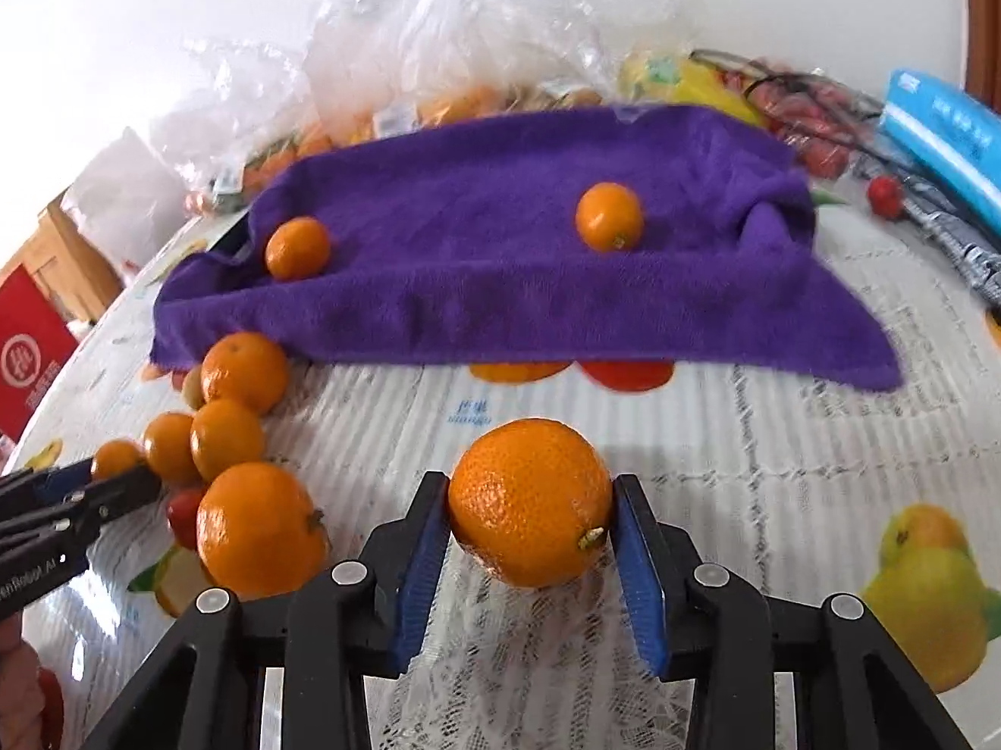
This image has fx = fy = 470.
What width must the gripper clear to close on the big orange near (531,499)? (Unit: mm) About 39 millimeters, judging by the image.
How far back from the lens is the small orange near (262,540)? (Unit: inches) 4.2 inches.
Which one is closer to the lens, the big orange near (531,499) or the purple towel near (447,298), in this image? It looks like the big orange is nearer.
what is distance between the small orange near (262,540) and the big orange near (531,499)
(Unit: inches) ~3.0 inches
